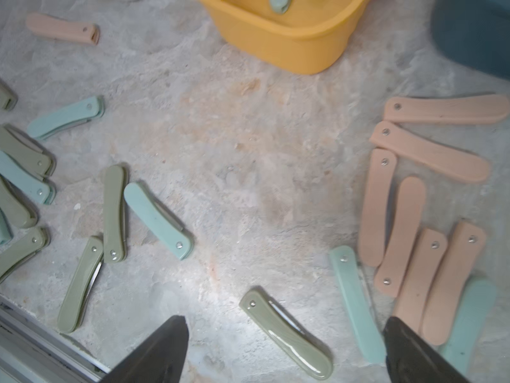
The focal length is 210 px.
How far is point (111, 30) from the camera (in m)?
0.269
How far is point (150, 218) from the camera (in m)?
0.234
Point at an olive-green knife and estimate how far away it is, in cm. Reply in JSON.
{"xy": [285, 334], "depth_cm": 20.3}
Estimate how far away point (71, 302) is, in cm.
23.9
